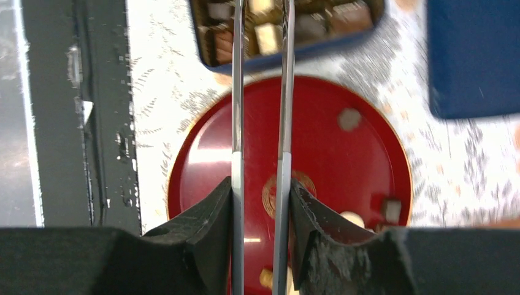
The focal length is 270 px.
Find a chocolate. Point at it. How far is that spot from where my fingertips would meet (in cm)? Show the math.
Where the fingertips would meet: pixel (261, 183), depth ~ 14.9 cm
Chocolate: pixel (351, 18), depth ~ 25.2 cm
Forward = object depth - fingertip depth = 25.2 - 14.9 = 10.3 cm
Right of the fingertips ~ 8.5 cm
Down from the fingertips ~ -14.4 cm
Straight-line distance = sqrt(forward**2 + right**2 + down**2) = sqrt(10.3**2 + 8.5**2 + (-14.4)**2) = 19.6 cm
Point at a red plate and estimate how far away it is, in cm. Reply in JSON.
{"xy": [351, 167], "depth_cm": 34.5}
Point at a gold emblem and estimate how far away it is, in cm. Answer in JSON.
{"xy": [270, 187], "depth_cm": 34.3}
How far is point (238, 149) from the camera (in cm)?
12.4
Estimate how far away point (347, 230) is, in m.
0.076
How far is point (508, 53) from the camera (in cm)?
34.5
